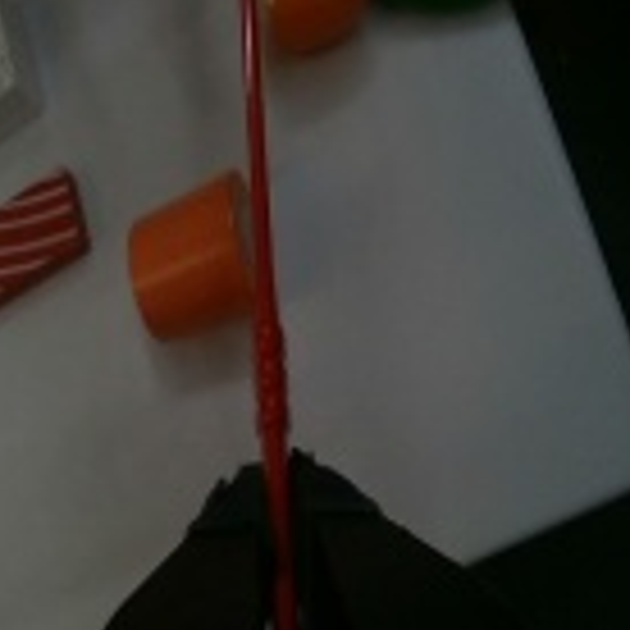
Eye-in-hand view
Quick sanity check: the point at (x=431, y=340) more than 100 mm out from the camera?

Yes

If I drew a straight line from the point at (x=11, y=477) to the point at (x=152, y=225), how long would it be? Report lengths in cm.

9.7 cm

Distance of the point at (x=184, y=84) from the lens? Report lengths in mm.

278 mm

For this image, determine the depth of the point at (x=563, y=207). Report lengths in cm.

24.5 cm

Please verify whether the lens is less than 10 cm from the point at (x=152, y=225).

No

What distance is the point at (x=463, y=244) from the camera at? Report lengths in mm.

249 mm

